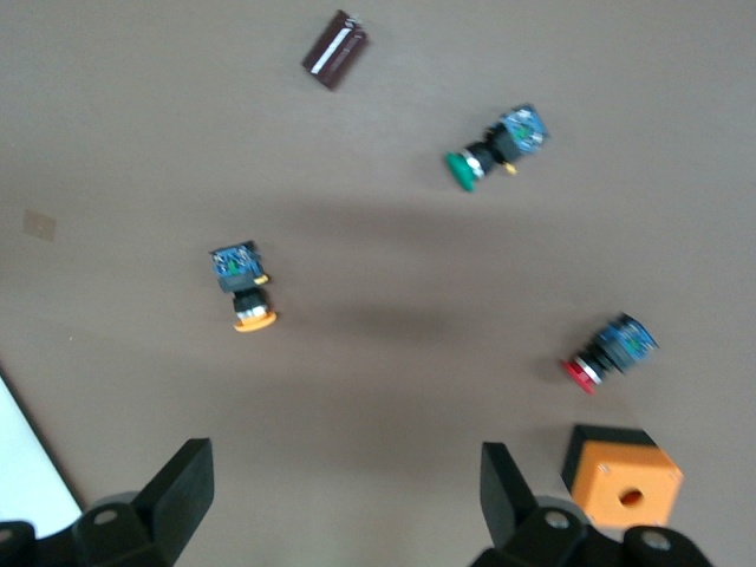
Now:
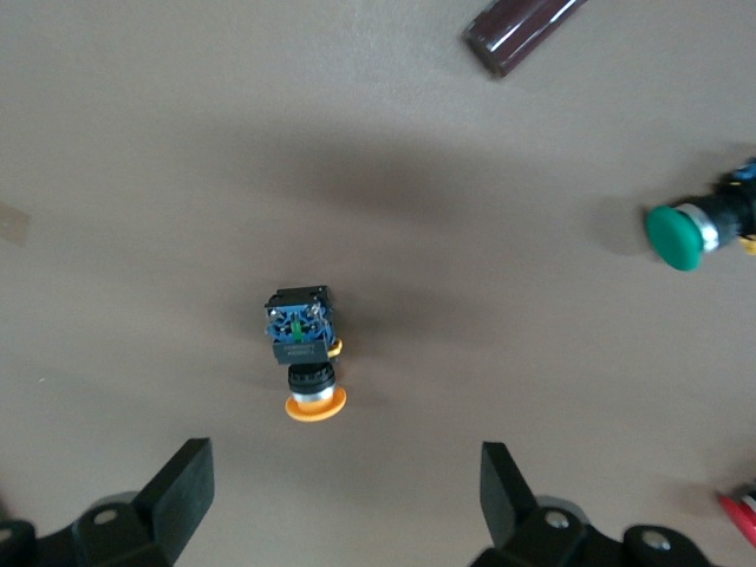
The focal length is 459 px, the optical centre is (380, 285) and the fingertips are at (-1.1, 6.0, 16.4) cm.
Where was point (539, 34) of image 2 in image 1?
[343, 61]
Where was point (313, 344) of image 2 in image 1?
[244, 275]
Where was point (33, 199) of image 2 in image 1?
[57, 208]
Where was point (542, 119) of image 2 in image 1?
[366, 110]
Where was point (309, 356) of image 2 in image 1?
[242, 284]
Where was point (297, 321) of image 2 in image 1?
[231, 261]
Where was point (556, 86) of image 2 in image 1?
[370, 89]
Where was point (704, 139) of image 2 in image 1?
[470, 108]
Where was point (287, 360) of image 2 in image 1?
[229, 289]
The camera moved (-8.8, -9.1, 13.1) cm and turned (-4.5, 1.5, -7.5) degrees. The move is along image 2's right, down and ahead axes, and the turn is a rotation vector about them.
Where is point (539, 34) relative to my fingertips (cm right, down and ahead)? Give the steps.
Match in image 1: (343, 61)
Lens distortion: small
Corrected for the turn = (343, 61) rotated by (4.5, -1.5, 7.5) degrees = (362, 10)
Parallax in x = 362 - 539 = -177 px
Pixels from centre = 362 - 380 = -18 px
Depth = (focal length * move right - pixels from centre * move ahead) / parallax = (459 * (-8.8) - (-18) * 13.1) / (-177) = (-4039.2 - (-235.8)) / (-177) = -3803.4 / (-177) = 21.5 cm
Right of the camera: about 7.5 cm
Down from the camera: about -11.9 cm
From the fingertips = (right, down, depth) - fingertips = (7.5, -11.9, 21.5) - (-1.1, 6.0, 16.4) = (8.6, -17.9, 5.1) cm
Is that point where the fingertips would close? no
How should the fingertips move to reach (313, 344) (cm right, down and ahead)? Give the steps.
Match in image 1: (244, 275)
Lens distortion: small
Corrected for the turn = (244, 275) rotated by (4.5, -1.5, 7.5) degrees = (235, 220)
Parallax in y = 220 - 344 = -124 px
Pixels from centre = 220 - 285 = -65 px
Depth = (focal length * move down - pixels from centre * move ahead) / parallax = (459 * (-9.1) - (-65) * 13.1) / (-124) = (-4176.9 - (-851.5)) / (-124) = -3325.4 / (-124) = 26.8 cm
Right of the camera = (x - centre x) * depth / focal length = (313 - 380) * 26.8 / 459 = -3.9 cm
Down from the camera = (y - centre y) * depth / focal length = (344 - 285) * 26.8 / 459 = 3.4 cm
From the fingertips = (right, down, depth) - fingertips = (-3.9, 3.4, 26.8) - (-1.1, 6.0, 16.4) = (-2.8, -2.6, 10.4) cm
Is that point where the fingertips would close? no
